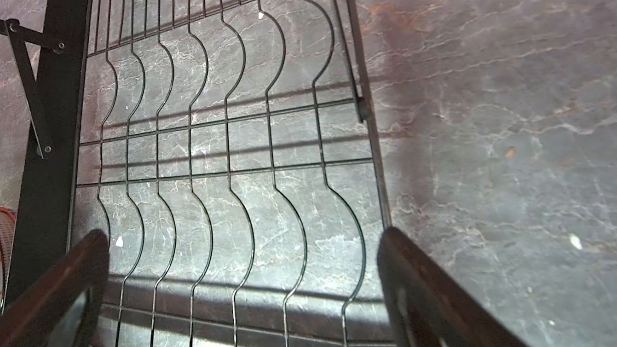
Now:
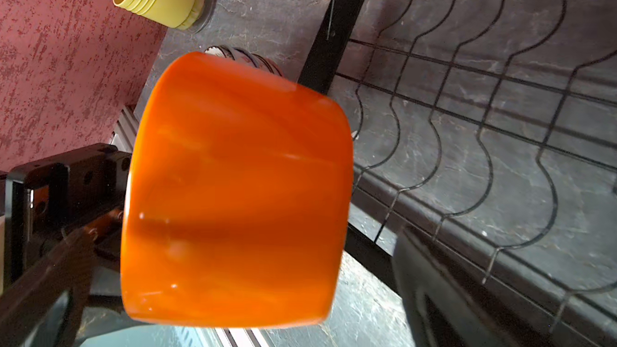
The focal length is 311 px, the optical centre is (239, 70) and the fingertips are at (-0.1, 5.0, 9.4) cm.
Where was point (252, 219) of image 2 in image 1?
out of view
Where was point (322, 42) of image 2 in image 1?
[40, 163]
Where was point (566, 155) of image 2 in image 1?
[253, 170]
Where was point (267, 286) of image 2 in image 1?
out of view
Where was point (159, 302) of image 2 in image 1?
out of view
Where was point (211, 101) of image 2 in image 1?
out of view
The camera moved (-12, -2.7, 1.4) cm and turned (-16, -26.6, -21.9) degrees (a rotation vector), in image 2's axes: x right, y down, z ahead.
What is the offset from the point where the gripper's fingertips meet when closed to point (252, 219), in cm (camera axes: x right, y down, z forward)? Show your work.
Same point in image 1: out of view, so can't triangulate
Depth by eye ≈ 10.5 cm
Right of the camera ≈ 0.5 cm
Down from the camera ≈ 4.7 cm
From the fingertips = (right, down, depth) - fingertips = (0.5, 4.7, 10.5) - (-0.1, 5.0, 9.4) = (0.6, -0.3, 1.1) cm
If I closed now, would that point be between the fingertips? maybe
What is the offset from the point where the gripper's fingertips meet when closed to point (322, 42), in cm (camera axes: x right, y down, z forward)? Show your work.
Same point in image 1: (40, 163)
Lens distortion: small
With the camera's turn undone = (40, 163) rotated by (16, 26.6, 21.9) degrees = (205, 25)
Disparity in x = 205 - 322 = -117 px
Pixels from centre = 205 - 239 = -34 px
Depth = (focal length * move right - pixels from centre * move ahead) / disparity = (311 * (-12) - (-34) * 1.4) / (-117) = (-3732 - (-47.6)) / (-117) = -3684.4 / (-117) = 31.5 cm
Right of the camera = (x - centre x) * depth / focal length = (322 - 239) * 31.5 / 311 = 8.4 cm
Down from the camera = (y - centre y) * depth / focal length = (42 - 70) * 31.5 / 311 = -2.8 cm
From the fingertips = (right, down, depth) - fingertips = (8.4, -2.8, 31.5) - (-0.1, 5.0, 9.4) = (8.5, -7.8, 22.1) cm
If I closed now, would that point be between the fingertips? no
